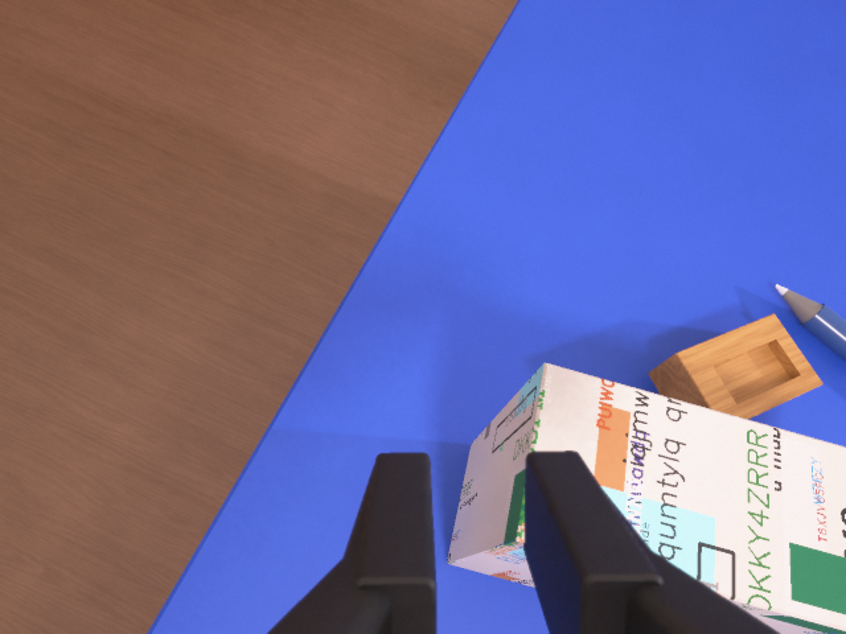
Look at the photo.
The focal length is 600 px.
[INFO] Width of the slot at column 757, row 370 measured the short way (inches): 0.8 inches
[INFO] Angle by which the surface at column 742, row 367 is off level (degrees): 0°
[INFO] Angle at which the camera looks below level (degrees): 63°
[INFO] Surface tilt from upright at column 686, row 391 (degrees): 0°
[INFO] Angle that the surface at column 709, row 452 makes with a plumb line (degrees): 90°
